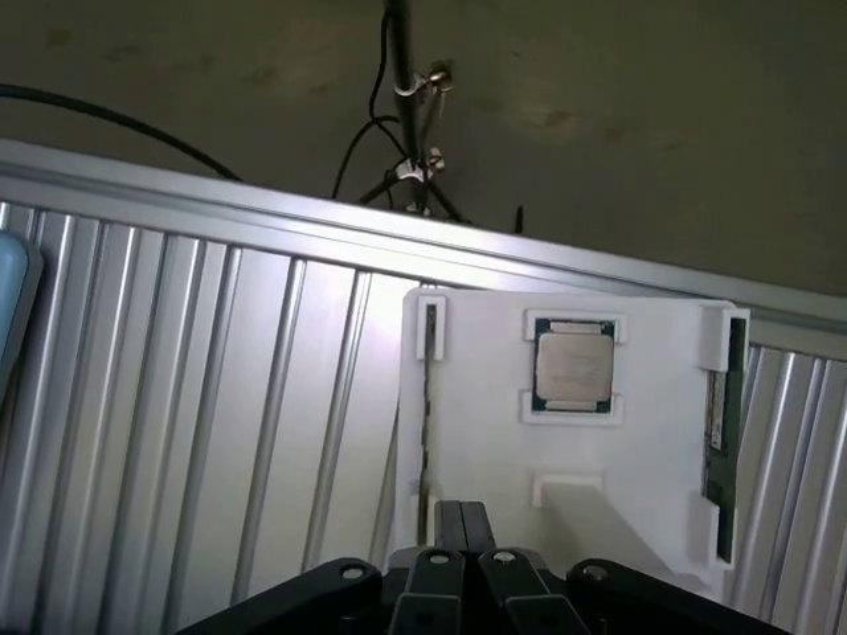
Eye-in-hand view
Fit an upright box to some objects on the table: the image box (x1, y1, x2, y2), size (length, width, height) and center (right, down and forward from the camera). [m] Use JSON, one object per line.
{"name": "white plastic tray", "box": [394, 290, 748, 598], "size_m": [0.192, 0.166, 0.100], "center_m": [0.082, 0.070, 0.264]}

